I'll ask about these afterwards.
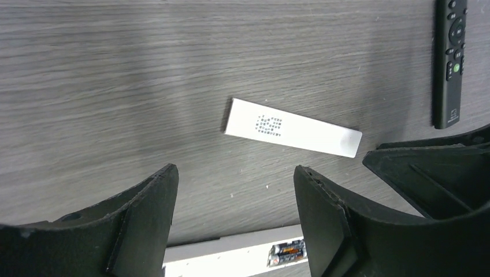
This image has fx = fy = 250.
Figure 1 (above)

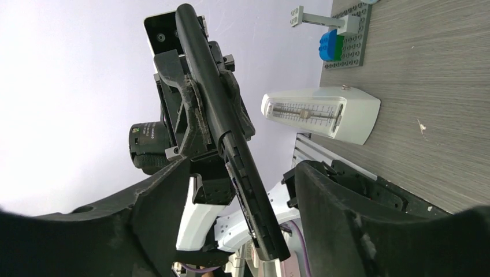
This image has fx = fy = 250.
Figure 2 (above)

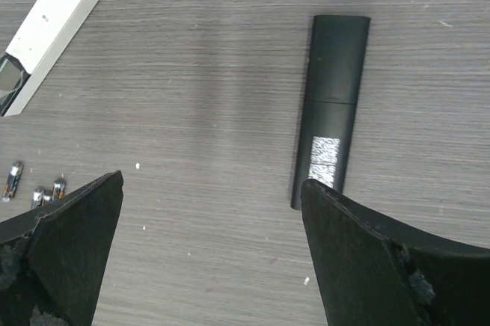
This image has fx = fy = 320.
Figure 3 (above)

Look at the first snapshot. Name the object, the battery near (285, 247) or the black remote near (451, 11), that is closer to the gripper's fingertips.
The battery
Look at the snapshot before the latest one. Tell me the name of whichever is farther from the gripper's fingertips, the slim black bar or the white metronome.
The white metronome
